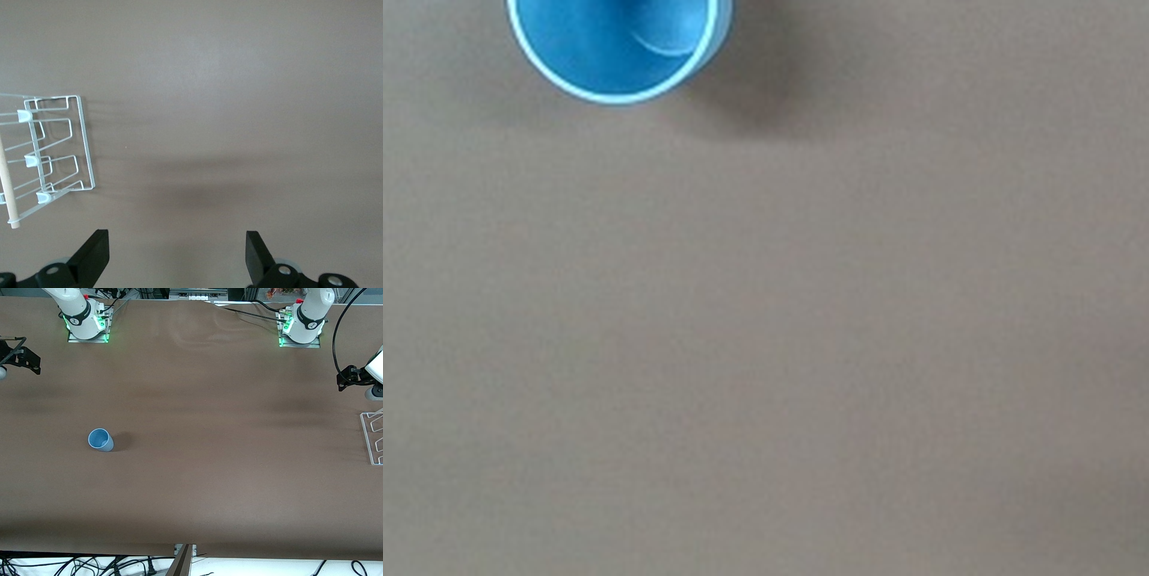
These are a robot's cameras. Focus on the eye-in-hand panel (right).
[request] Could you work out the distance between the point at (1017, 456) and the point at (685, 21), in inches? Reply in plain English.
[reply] The segment joining the point at (1017, 456) and the point at (685, 21) has a length of 10.5 inches.
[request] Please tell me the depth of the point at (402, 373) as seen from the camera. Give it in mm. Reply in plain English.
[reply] The depth of the point at (402, 373) is 600 millimeters.
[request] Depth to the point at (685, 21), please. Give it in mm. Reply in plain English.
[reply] Seen from the camera, the point at (685, 21) lies at a depth of 539 millimeters.
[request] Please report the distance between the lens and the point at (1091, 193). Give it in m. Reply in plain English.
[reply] The distance between the lens and the point at (1091, 193) is 0.533 meters.
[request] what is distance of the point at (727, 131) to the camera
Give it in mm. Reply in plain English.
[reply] The point at (727, 131) has a depth from the camera of 551 millimeters.
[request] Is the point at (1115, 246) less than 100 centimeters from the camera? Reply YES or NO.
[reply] YES
